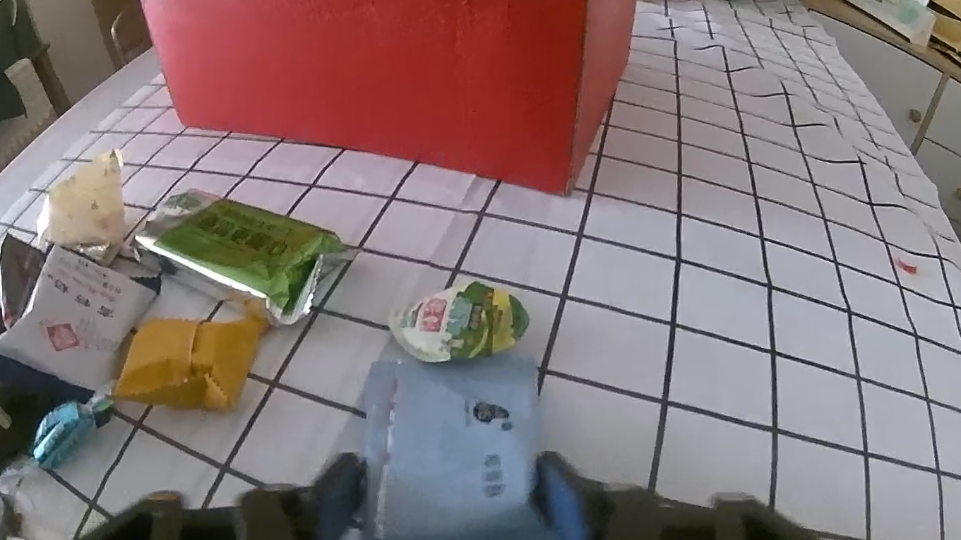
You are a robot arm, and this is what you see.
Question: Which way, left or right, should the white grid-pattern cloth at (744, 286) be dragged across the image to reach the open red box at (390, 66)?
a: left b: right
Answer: a: left

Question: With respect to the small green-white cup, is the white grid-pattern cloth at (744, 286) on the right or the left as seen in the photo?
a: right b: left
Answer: a: right

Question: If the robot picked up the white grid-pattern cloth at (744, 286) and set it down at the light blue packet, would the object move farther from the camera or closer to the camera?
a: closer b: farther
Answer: a: closer

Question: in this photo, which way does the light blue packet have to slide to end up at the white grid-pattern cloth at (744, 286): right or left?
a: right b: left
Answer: a: right

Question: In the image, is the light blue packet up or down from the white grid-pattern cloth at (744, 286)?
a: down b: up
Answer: a: down

